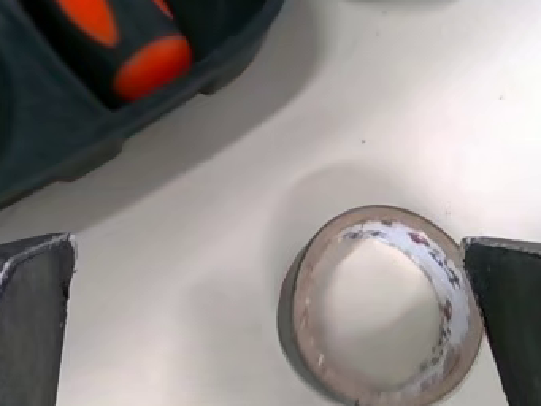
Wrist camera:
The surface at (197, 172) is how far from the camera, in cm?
16.5
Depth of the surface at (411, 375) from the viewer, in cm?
15.6
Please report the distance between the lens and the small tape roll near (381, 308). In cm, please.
16.0
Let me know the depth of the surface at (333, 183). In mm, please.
170
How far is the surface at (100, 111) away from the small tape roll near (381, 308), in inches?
3.3
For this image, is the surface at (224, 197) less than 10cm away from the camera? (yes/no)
No.
